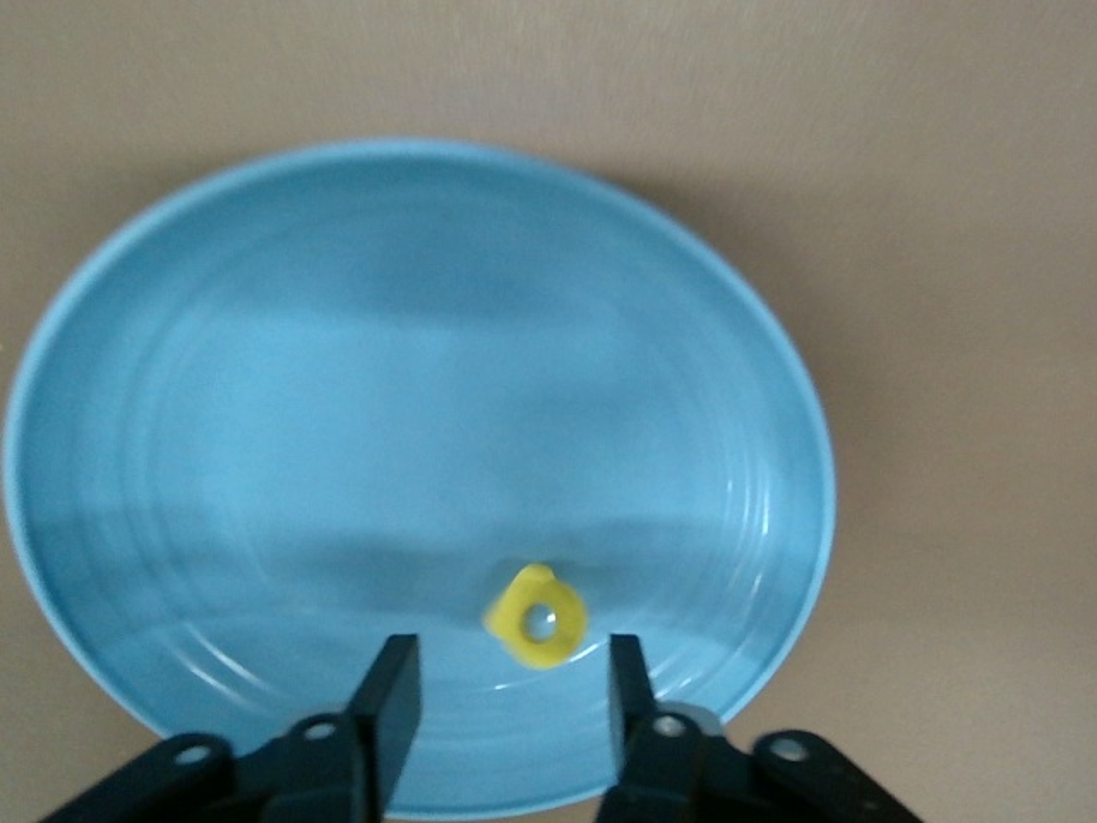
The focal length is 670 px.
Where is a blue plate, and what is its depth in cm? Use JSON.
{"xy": [360, 381], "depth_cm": 16.7}
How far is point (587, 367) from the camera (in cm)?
16.7
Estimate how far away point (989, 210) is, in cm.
15.8
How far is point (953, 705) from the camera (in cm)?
23.5
